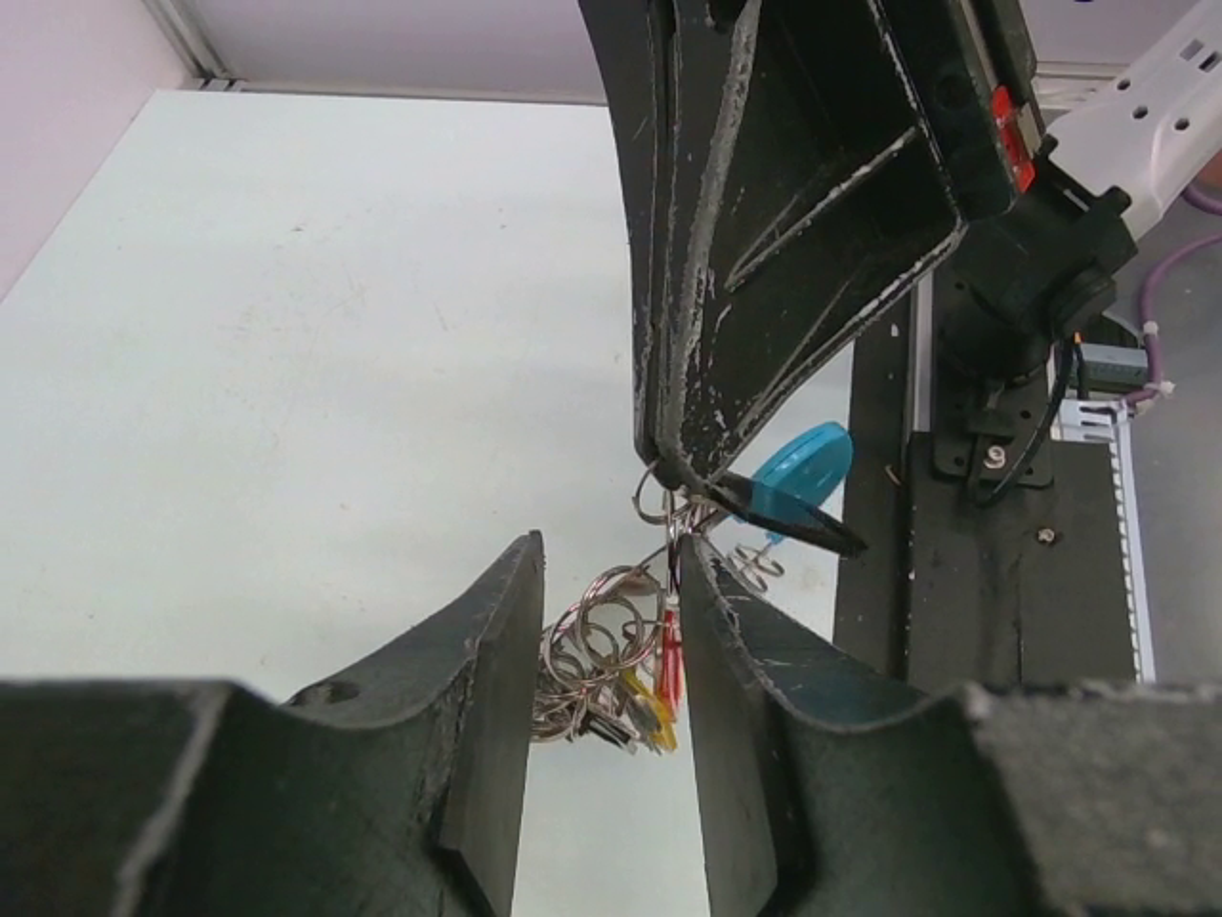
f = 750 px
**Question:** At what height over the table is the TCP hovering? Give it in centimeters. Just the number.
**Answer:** 29.4

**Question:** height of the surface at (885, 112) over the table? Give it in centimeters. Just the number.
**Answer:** 33.0

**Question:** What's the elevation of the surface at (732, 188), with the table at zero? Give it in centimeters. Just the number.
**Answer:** 33.2

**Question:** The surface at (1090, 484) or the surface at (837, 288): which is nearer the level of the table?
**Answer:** surface at (1090, 484)

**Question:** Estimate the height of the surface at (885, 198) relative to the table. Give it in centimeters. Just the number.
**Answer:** 31.5

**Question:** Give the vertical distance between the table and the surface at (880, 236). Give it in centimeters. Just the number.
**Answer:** 30.8

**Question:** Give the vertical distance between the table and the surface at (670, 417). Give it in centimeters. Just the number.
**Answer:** 31.5

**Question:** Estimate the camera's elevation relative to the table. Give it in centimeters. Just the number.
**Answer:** 43.3

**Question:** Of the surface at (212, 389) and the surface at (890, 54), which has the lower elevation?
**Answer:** surface at (212, 389)

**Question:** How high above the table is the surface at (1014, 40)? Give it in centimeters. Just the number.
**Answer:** 33.6

